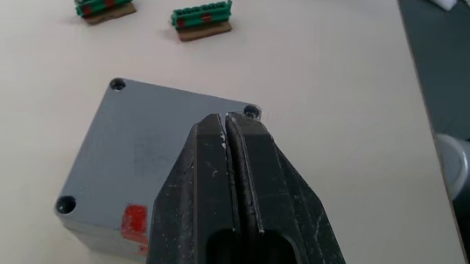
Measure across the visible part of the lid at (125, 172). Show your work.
Physical size ≈ 7.4 cm
Edges: (79, 240), (181, 91)
Size in the image = √((181 − 79)² + (240 − 91)²) = 181 px
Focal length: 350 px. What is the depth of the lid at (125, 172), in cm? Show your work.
Depth = focal length × physical size ÷ size in the image = 350 × 7.4 ÷ 181 = 14.3 cm
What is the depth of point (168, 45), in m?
0.241
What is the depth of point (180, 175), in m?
0.069
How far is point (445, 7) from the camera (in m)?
1.221
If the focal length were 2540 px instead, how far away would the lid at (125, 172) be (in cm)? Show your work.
Depth = focal length × physical size ÷ size in the image = 2540 × 7.4 ÷ 181 = 103.8 cm
